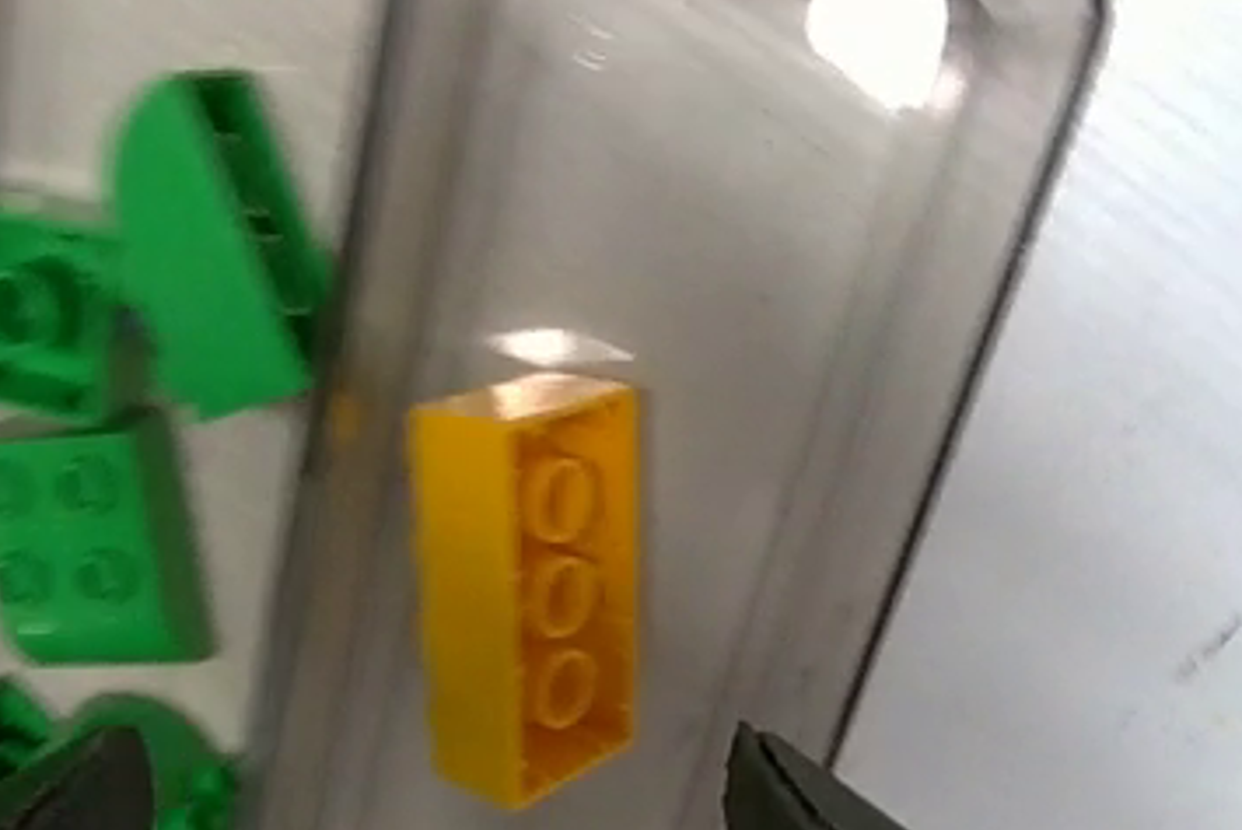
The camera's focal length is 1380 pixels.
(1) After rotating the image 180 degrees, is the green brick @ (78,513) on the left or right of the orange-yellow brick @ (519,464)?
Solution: right
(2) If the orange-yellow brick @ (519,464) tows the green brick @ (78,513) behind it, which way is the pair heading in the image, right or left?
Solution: right
